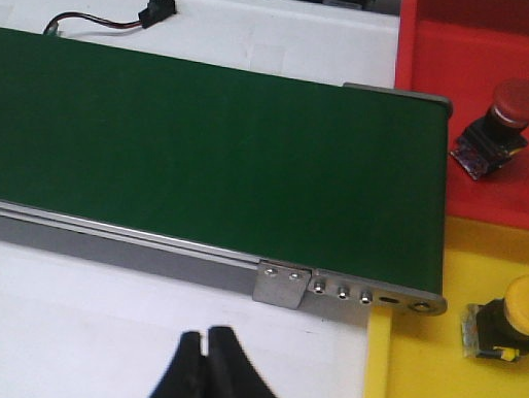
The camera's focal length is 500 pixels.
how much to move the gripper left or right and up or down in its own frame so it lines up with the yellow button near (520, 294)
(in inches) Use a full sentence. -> It's 7.1 in to the right and 2.5 in down in the gripper's frame.
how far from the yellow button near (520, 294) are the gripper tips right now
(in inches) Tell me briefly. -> It's 9.8 in.
